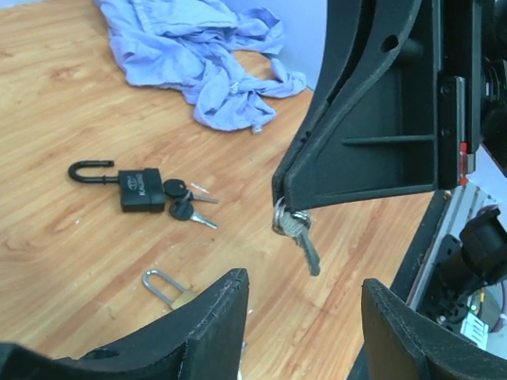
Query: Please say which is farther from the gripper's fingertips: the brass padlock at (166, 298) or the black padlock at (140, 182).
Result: the black padlock
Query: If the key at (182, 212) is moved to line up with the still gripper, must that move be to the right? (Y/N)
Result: Y
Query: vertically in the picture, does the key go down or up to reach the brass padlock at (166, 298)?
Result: down
